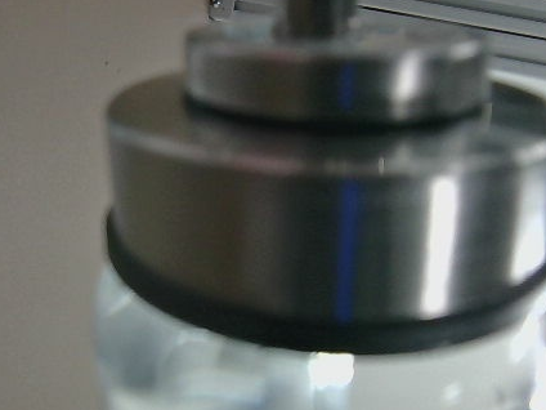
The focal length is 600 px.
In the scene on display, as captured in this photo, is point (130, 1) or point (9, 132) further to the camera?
point (130, 1)

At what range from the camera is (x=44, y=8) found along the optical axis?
0.28 meters

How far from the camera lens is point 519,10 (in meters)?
0.49

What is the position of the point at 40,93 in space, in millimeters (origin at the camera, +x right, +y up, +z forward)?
(-115, 55, 291)

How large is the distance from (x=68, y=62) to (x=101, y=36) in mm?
38

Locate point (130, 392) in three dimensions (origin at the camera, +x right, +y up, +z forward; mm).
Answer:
(-70, -92, 286)

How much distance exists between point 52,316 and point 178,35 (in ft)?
0.80

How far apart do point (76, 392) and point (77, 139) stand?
0.20 metres

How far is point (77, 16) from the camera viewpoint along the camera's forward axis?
0.31 meters

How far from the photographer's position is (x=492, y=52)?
1.651ft

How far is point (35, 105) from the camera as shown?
0.29 meters

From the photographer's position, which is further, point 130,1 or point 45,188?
point 130,1

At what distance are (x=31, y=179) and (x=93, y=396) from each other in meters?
0.24

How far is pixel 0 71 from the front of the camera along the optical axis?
0.25 m

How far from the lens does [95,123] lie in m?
0.36

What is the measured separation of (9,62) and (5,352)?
154 millimetres

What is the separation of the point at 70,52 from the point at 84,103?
0.04 metres

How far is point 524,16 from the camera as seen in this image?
0.49 m

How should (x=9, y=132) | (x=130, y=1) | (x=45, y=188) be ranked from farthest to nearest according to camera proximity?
(x=130, y=1) > (x=45, y=188) > (x=9, y=132)

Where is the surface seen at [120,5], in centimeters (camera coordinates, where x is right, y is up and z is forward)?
(-9.2, 12.0, 35.9)

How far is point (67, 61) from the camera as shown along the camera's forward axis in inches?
12.24

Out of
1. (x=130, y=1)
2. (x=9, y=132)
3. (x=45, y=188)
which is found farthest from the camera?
(x=130, y=1)
